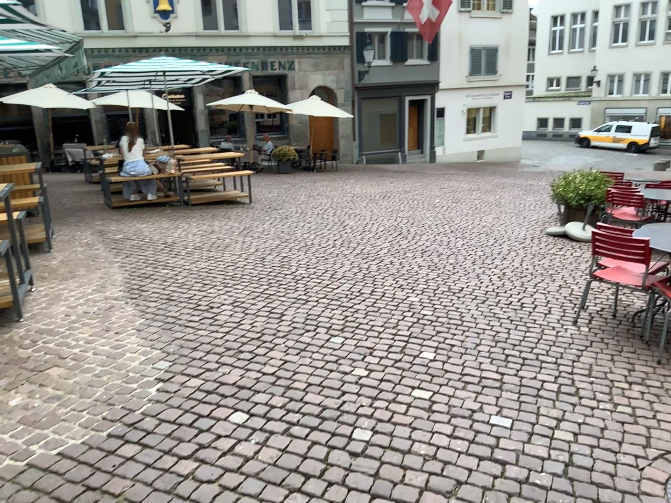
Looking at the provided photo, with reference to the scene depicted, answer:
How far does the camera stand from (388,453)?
2.56 meters

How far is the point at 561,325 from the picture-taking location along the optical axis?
436 cm

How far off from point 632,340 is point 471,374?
148 cm

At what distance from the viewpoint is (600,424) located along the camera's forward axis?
9.43 ft

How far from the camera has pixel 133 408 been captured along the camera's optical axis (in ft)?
9.49

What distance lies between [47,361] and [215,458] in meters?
1.61

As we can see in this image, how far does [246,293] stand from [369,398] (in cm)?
212

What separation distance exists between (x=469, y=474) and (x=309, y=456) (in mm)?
708

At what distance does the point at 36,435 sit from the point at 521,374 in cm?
271

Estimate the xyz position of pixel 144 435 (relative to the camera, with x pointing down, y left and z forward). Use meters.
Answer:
(0.87, 0.88, 2.65)

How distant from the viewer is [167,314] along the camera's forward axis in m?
4.36

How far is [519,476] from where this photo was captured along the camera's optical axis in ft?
7.91

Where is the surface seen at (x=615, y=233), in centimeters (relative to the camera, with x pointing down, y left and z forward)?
(-13, -203, 394)

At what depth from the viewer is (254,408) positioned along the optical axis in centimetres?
293

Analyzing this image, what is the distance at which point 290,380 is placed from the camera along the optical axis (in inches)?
130

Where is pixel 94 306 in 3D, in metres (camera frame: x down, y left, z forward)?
(0.44, 1.91, 4.50)

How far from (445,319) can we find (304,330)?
1.16m

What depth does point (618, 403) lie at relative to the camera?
3.13 metres
